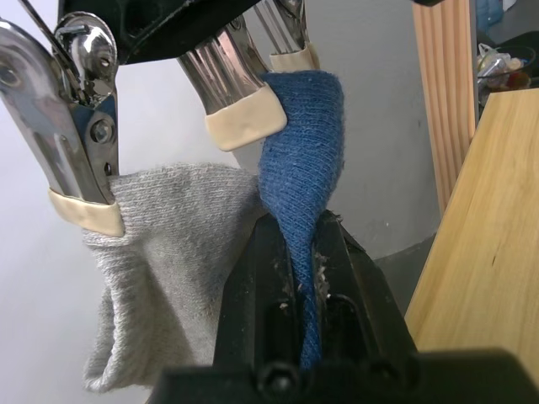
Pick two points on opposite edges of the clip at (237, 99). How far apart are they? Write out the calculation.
Actual size ≈ 2.4 cm
Edges: (211, 38), (254, 140)
Size in pixels = √((254 - 211)² + (140 - 38)²) = 111 px
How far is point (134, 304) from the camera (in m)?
0.081
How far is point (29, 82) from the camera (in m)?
0.068
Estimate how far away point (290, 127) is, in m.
0.078
